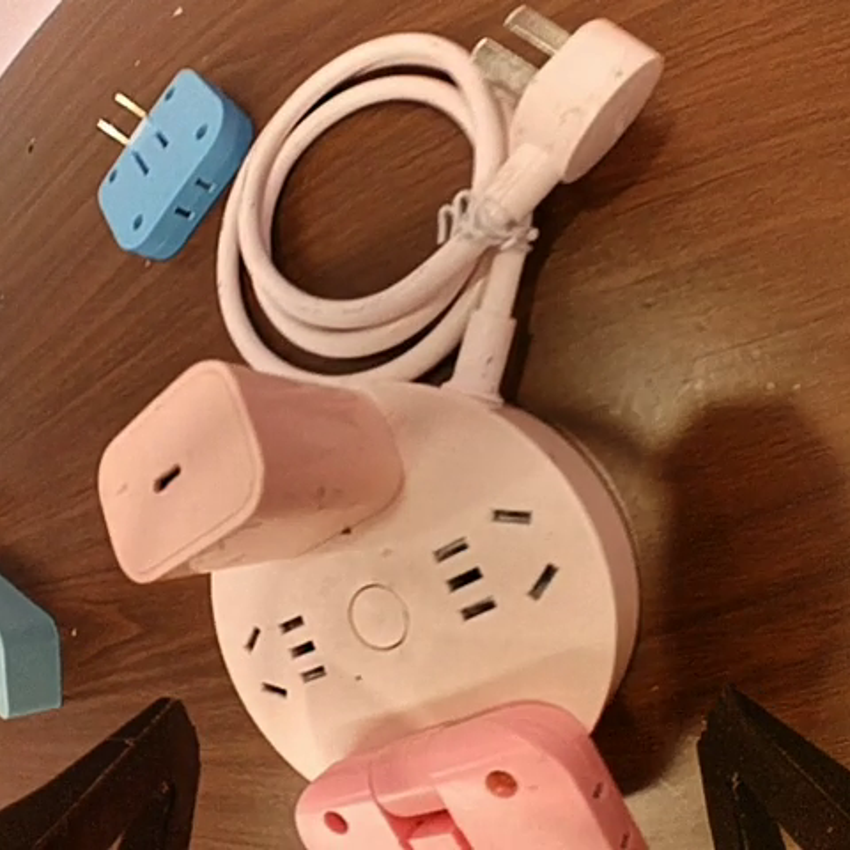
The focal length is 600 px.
Tell me how much farther the gripper must advance to line up with the blue adapter at (x=169, y=163). (Unit: inches) Number only.
5.6
In this picture, the blue adapter at (x=169, y=163) is left of the gripper or right?
left
To get the tool pointing straight at the round pink socket at (x=432, y=604), which way do I go and by how much, in inches? Number only. Positive means right and down.
(-0.1, -0.3)
How much should the hand move up or down, in its own frame, to line up with the blue adapter at (x=169, y=163), in inches? Number only. Use signs: + is down.
-3.8
